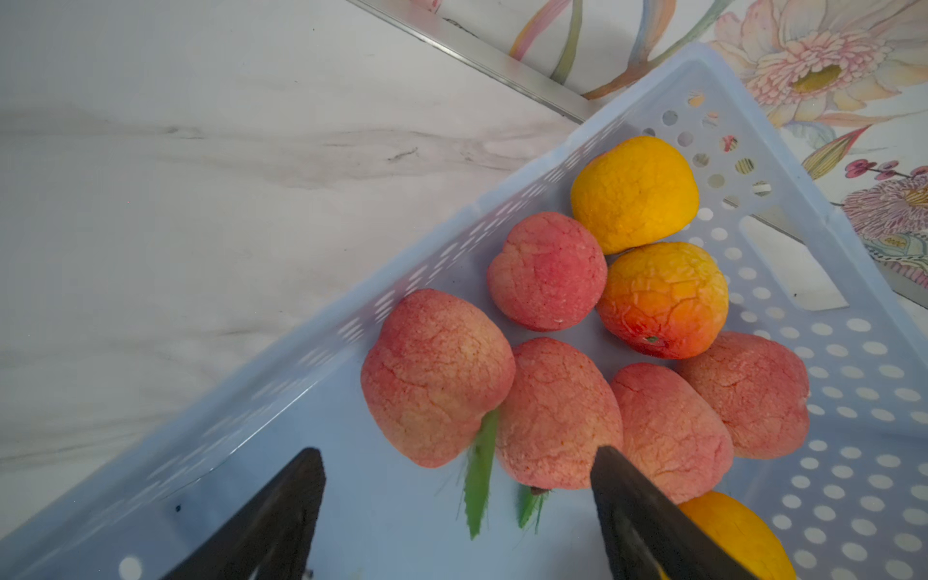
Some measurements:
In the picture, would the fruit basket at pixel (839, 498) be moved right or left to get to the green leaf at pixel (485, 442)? Left.
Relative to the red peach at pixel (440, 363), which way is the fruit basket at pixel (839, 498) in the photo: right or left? Right.
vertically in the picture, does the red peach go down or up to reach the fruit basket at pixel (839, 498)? Down.
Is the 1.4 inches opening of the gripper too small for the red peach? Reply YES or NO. YES.
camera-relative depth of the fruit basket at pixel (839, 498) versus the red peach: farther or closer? Farther.
